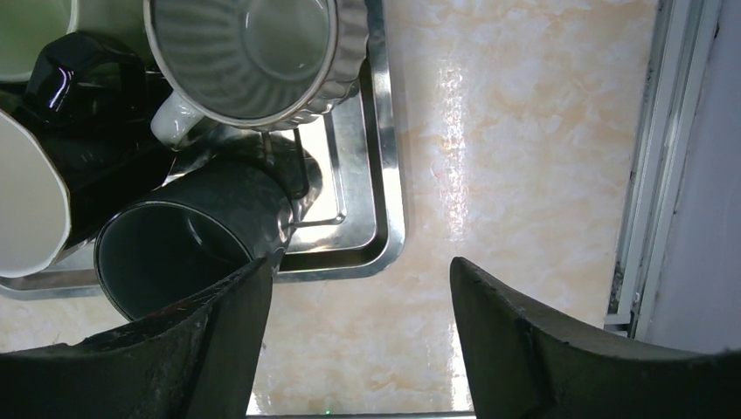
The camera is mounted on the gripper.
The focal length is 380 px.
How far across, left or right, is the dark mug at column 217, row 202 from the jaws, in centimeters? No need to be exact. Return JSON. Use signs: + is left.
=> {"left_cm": 8}
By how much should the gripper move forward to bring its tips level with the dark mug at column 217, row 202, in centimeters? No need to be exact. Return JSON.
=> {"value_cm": 5}
